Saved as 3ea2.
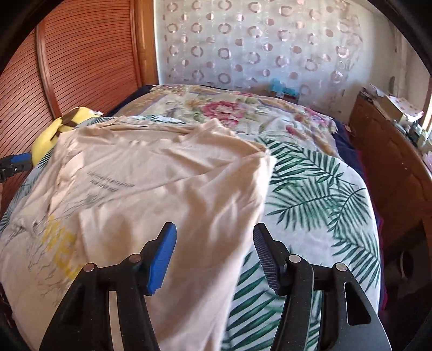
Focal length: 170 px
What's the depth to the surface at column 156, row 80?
74.2 inches
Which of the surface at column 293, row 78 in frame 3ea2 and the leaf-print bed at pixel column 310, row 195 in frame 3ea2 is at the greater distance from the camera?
the surface at column 293, row 78 in frame 3ea2
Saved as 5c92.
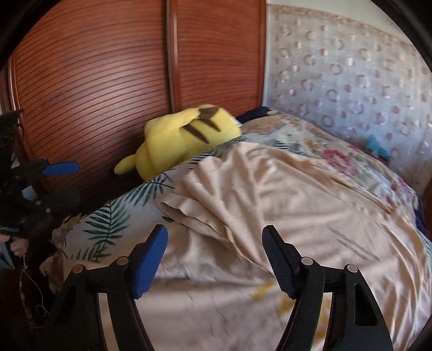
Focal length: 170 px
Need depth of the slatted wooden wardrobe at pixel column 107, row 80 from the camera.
20.3 inches
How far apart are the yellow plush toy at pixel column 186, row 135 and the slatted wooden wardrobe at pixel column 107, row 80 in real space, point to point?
16.8 inches
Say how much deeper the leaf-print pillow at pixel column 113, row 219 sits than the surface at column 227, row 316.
3.1 inches
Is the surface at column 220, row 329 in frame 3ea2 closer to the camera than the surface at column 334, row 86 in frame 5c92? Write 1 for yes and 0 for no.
1
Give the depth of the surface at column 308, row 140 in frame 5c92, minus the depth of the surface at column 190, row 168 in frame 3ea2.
29.9 inches
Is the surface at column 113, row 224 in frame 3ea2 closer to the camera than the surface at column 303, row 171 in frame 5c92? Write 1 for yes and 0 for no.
1
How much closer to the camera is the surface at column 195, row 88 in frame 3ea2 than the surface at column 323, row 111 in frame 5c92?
17.4 inches
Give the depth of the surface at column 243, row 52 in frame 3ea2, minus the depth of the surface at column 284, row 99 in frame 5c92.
-21.2 inches
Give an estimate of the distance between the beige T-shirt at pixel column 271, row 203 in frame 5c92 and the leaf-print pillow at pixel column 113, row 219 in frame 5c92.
7.9 inches
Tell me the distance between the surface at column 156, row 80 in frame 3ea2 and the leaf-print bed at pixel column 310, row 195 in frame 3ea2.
94.4 inches
